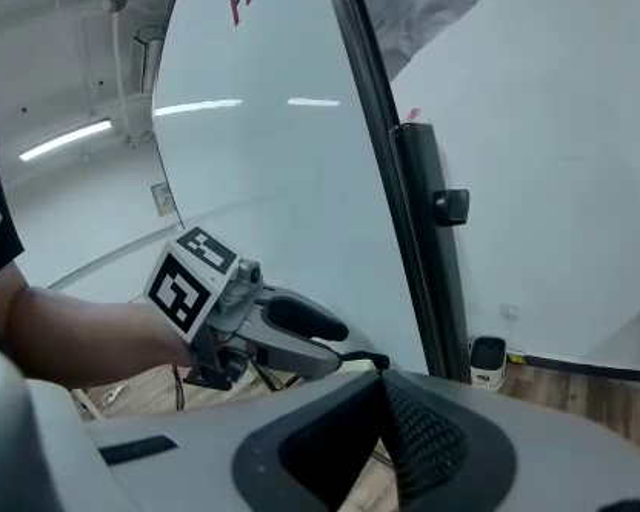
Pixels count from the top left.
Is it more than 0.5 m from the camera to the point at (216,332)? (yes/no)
No

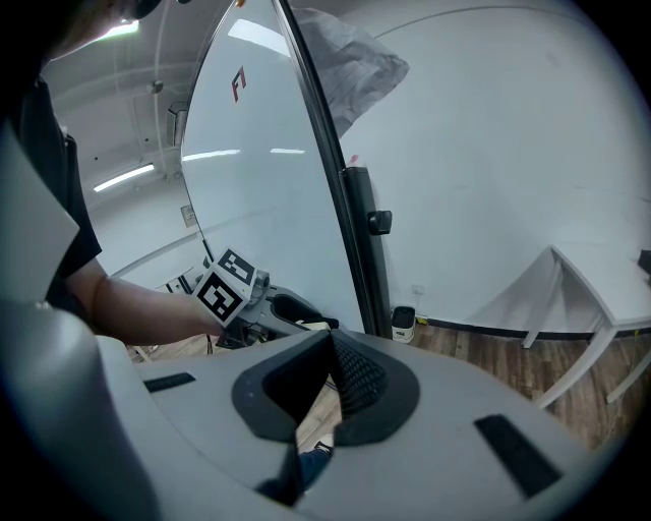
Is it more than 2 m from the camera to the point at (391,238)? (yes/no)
No

